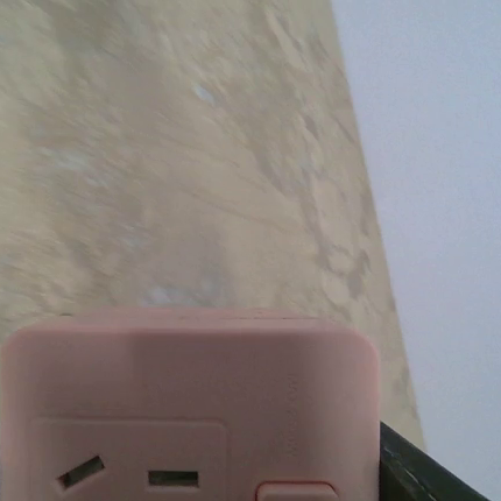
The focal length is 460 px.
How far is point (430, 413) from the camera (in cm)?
42.9
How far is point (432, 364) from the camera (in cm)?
41.2
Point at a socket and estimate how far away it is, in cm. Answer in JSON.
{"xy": [168, 434], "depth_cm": 6.8}
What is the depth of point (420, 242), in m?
0.385
